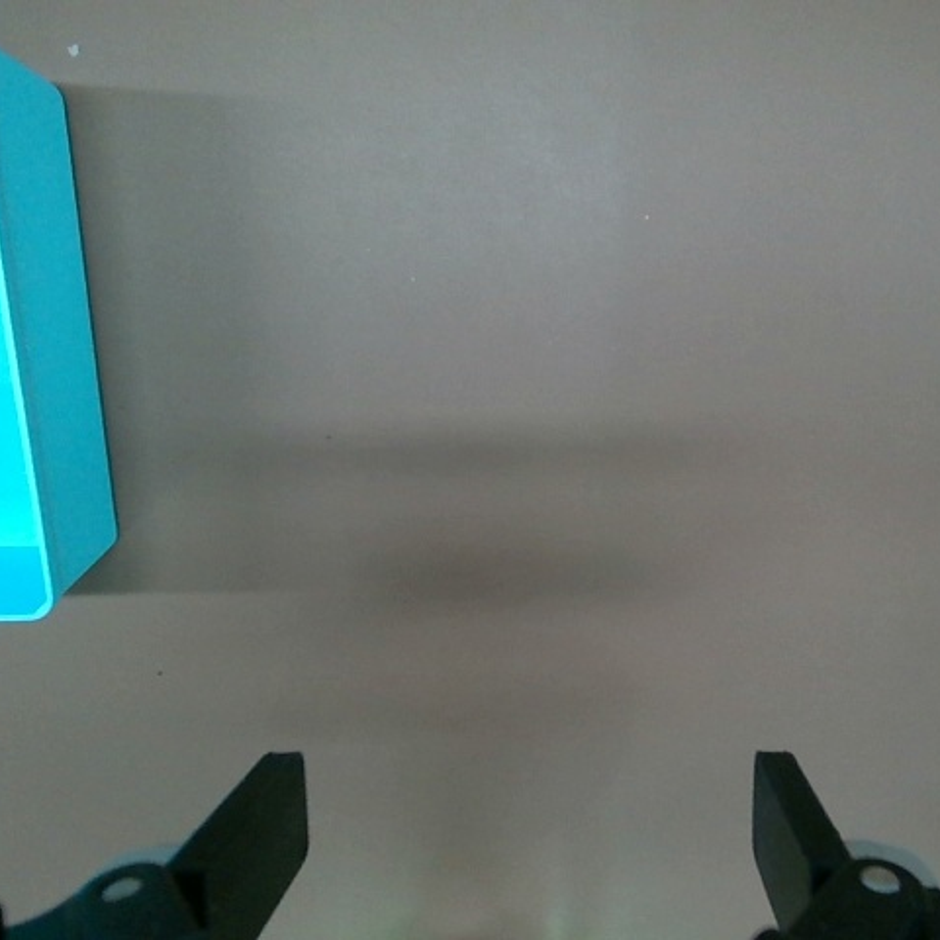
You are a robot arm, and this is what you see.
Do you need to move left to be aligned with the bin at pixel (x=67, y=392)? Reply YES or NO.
YES

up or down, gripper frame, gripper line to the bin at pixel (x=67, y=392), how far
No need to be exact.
To line the gripper up with the bin at pixel (x=67, y=392) in its own frame, it must move 0.09 metres up.

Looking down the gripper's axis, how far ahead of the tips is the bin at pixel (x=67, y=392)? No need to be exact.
The fingertips would draw even with the bin at pixel (x=67, y=392) after a forward move of 0.31 metres.

